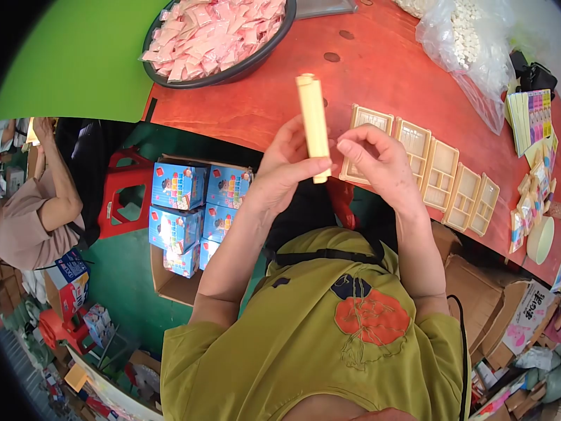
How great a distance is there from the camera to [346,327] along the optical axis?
0.678 feet

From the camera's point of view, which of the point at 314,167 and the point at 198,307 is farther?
the point at 198,307

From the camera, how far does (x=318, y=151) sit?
0.841 ft

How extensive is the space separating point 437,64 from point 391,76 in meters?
0.12

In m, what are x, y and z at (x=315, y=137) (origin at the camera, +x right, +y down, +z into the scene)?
(0.041, -0.087, 0.246)

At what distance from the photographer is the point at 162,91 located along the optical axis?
34.9cm

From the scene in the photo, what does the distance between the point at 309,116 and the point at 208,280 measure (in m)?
0.29

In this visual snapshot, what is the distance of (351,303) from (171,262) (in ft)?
2.75

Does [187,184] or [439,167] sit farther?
[187,184]

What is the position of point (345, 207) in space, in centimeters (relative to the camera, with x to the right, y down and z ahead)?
(15.5, -0.8, 50.1)

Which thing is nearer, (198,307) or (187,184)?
(198,307)

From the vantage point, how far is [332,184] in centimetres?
54.6

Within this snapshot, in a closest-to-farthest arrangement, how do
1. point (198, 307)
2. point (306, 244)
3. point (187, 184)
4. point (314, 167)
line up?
1. point (314, 167)
2. point (198, 307)
3. point (306, 244)
4. point (187, 184)

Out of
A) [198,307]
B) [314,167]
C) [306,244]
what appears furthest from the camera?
[306,244]

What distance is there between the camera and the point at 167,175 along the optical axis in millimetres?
641

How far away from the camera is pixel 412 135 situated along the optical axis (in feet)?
1.09

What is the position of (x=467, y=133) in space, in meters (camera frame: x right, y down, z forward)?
(0.394, -0.174, 0.310)

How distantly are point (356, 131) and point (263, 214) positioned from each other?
16.7 centimetres

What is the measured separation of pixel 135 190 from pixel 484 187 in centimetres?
160.6

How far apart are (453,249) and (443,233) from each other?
0.418 feet

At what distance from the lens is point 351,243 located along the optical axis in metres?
0.40

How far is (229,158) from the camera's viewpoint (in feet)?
3.63

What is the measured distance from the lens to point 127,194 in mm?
1112
